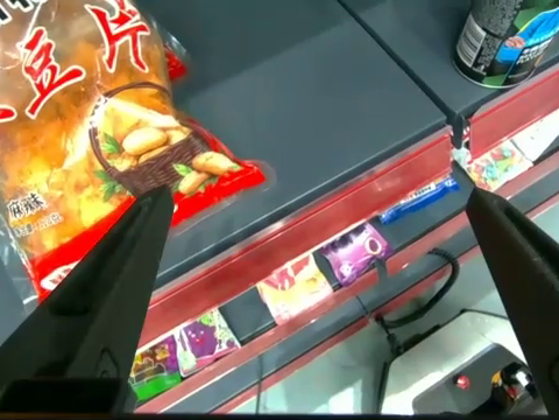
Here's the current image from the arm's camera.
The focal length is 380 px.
Let me know whether the bag seen at column 73, row 128 is farther from the camera than 400 mm. (Y/N)
N
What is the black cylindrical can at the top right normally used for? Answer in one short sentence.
It is normally used to hold a drink or other liquid.
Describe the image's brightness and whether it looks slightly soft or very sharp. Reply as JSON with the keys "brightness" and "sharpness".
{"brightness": "well lit", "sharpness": "slightly soft"}
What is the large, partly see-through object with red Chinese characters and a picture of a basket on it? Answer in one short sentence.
It is a plastic bag of potato chip snacks.
What's the straight distance from the bag seen at column 73, row 128 over to pixel column 26, row 209? (Unit: millimeters) Digits only.
63
